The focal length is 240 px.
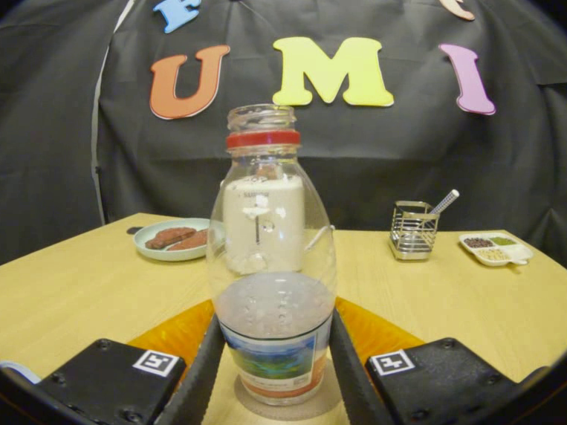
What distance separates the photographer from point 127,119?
29.73 inches

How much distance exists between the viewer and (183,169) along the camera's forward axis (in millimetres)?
734

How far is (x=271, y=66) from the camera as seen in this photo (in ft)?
1.997

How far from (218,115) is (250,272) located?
71.7cm

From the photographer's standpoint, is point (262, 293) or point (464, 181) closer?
point (262, 293)

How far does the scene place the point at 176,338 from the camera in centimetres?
8.8

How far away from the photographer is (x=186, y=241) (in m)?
0.493

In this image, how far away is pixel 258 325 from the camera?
9.0 centimetres

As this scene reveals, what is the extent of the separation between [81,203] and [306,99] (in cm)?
99.7

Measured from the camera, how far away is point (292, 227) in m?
0.091

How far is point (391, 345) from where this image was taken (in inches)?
3.14

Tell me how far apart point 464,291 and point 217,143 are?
73.0 centimetres

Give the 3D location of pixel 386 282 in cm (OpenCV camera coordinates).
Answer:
(14.9, 11.7, 31.7)

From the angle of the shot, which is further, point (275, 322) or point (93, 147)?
point (93, 147)

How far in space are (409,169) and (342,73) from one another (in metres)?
0.361

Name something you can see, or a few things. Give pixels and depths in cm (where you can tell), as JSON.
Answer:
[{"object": "tabletop", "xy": [76, 293]}, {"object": "orange mat", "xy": [179, 333], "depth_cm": 9.2}, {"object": "plate", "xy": [175, 254], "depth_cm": 41.4}, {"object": "bottle", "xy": [272, 263], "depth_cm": 9.0}, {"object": "small divided dish", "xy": [495, 249]}, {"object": "wire holder", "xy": [413, 229]}]

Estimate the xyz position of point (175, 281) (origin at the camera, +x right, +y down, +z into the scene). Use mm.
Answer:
(-176, 130, 356)

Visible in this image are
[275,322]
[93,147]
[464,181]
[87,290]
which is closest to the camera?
[275,322]
